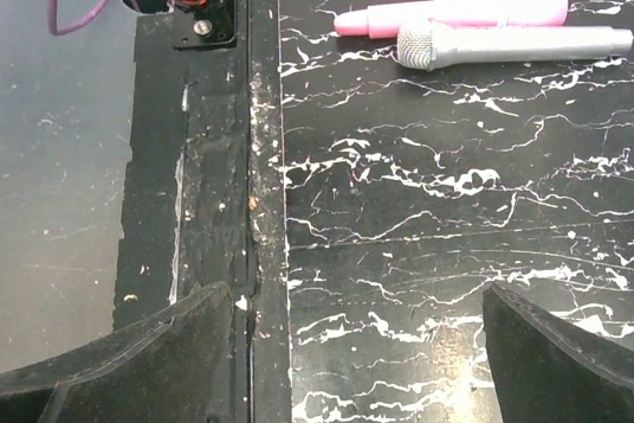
**how far do the fingers have to go forward to get to the pink mic at pixel [525, 6]**
0.391 m

**With respect to the gripper, is the pink mic at pixel [525, 6] located on the left or on the right?**
right

**From the tips of the fingers, how far forward along the approach axis is the silver-grey mic at pixel [431, 45]?**
0.341 m

**Say whether the arm needs to shift left or right to align with the silver-grey mic at pixel [431, 45].**
right

